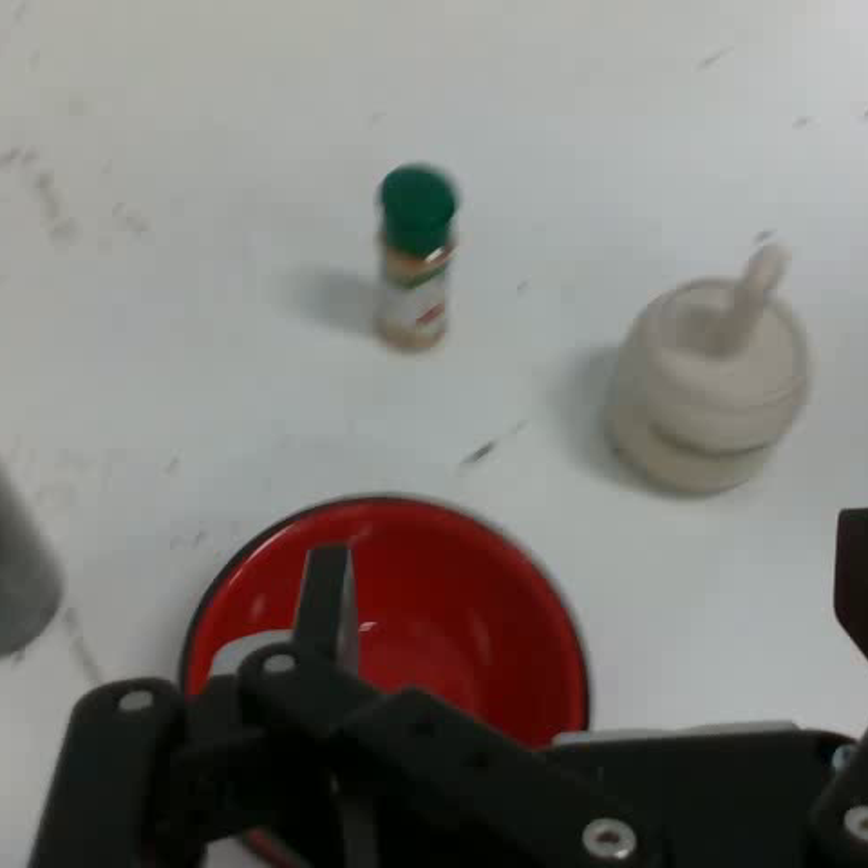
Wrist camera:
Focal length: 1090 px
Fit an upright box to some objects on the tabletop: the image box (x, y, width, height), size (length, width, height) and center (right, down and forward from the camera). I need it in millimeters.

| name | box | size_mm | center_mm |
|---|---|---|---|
| spice bottle | [376, 165, 82, 186] | [34, 32, 102] | [-9, -77, 523] |

